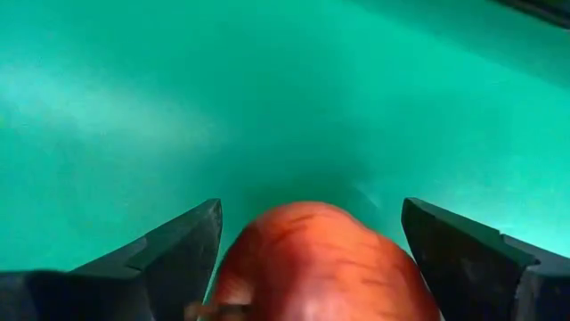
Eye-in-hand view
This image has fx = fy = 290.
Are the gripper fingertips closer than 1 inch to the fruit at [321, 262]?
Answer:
nope
